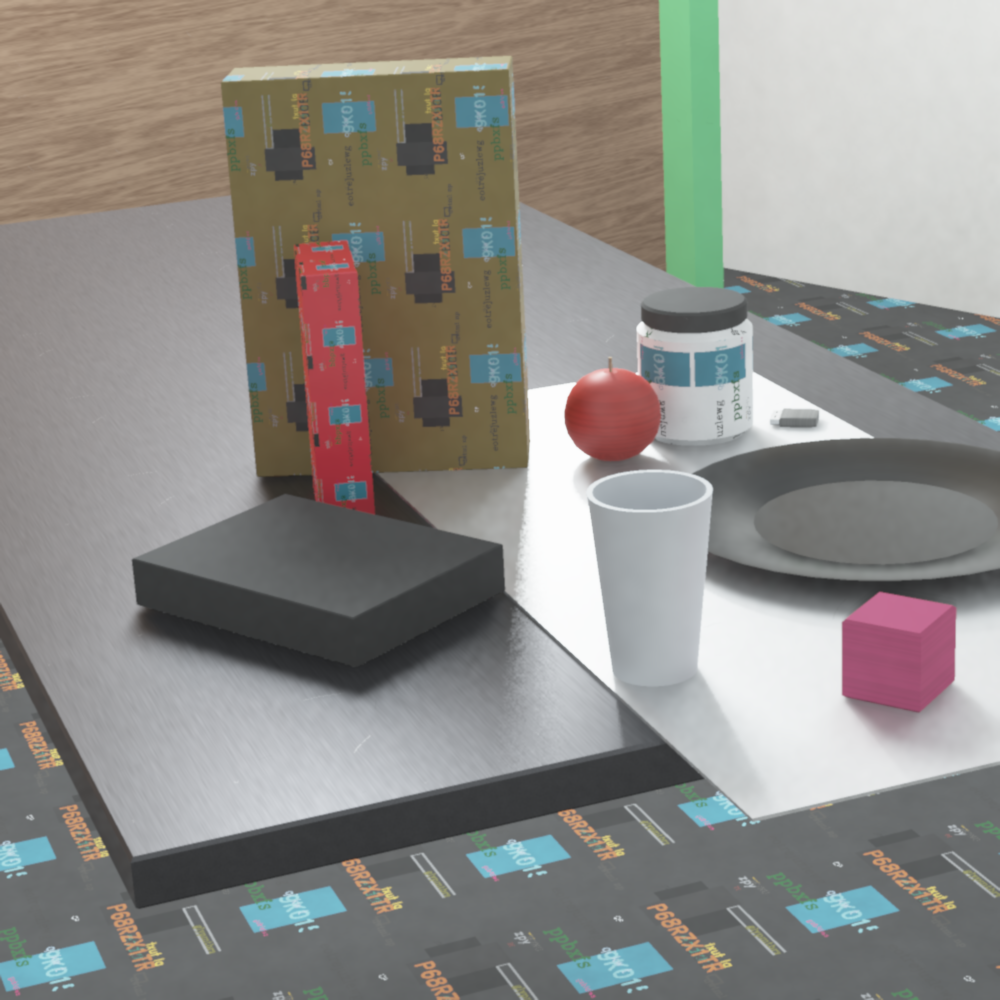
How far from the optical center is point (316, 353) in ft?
4.74

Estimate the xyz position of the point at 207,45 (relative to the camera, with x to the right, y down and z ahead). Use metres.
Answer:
(-0.558, -0.867, 4.387)

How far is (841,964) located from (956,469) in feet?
3.87

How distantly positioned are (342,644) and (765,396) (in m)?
0.54

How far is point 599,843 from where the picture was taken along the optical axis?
9.329 feet

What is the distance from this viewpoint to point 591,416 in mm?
1552

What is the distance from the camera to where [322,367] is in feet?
4.75

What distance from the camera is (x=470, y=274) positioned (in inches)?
60.43

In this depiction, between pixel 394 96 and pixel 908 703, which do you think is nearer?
pixel 908 703

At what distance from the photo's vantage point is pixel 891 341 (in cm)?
488.1

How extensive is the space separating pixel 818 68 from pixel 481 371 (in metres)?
3.81

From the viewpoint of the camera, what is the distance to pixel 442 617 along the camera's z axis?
132.4cm

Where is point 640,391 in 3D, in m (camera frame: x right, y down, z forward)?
(0.095, -0.074, 1.558)

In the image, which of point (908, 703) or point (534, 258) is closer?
point (908, 703)

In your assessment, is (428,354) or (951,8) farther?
(951,8)

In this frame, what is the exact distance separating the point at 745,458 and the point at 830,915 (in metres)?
1.25

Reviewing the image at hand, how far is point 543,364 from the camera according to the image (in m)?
1.82
